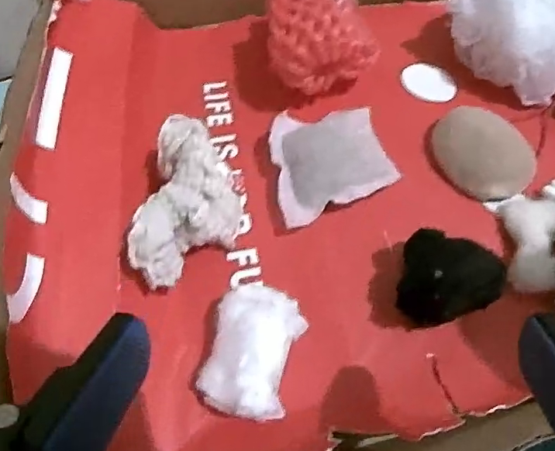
Query: Tell me how far into the scene the white cotton tuft at pixel 251,364 sits, measured from the camera. In centimeters, please. Just the number.
Result: 15.8
Query: Under 30 centimeters from the camera, the red liner at pixel 84,128? Answer yes or no.
Result: Yes
Query: Please verify whether the lens is less than 50 centimeters from the coral knitted ball at pixel 321,39. Answer yes or no.
Result: Yes
Query: What depth would a depth sensor at the camera report for the tan disc at pixel 484,155 in centimeters? Just the number.
Result: 20.9
Query: What's the range from the camera to point 283,248 in centimeters? Just the number.
Result: 20.2
